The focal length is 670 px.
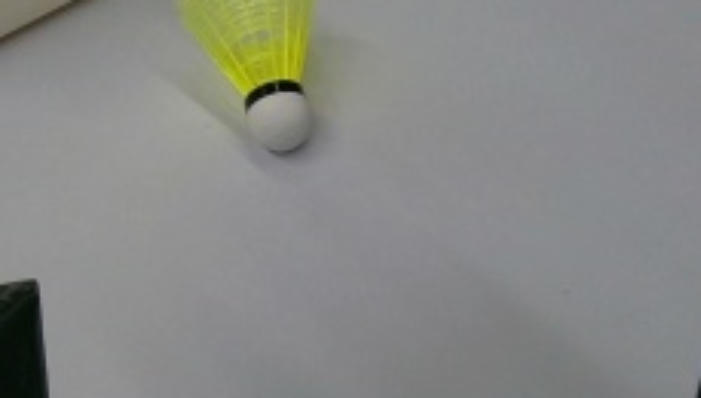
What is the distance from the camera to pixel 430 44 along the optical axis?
1.098 feet

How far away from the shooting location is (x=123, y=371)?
0.733 feet

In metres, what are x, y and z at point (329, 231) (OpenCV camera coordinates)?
(-0.009, 0.013, 0.262)

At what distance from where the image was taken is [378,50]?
332mm

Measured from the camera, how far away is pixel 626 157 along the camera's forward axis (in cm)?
28.5

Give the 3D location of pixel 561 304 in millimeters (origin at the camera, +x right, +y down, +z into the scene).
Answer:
(74, 38, 239)

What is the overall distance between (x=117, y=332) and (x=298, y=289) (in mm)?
68

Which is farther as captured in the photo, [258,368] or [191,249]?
[191,249]

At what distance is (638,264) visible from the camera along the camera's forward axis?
24.9cm

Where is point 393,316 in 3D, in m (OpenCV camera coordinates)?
(0.015, 0.042, 0.237)

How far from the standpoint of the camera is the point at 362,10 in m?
0.354

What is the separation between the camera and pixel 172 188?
0.277m

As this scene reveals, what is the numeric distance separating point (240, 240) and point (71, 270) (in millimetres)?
67

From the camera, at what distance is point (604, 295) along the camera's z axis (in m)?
0.241

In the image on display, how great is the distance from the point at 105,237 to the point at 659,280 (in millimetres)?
210

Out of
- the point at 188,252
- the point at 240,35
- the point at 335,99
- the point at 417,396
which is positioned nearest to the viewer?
the point at 417,396

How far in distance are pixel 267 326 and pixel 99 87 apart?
0.160 metres

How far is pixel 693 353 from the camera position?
0.226 metres

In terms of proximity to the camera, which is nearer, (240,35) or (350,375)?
(350,375)

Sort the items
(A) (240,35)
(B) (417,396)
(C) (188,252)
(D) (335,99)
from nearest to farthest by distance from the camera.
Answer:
(B) (417,396), (C) (188,252), (A) (240,35), (D) (335,99)

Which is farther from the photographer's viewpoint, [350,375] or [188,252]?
[188,252]

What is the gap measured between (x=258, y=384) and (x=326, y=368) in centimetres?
2.3

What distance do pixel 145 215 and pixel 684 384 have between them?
20.5 cm
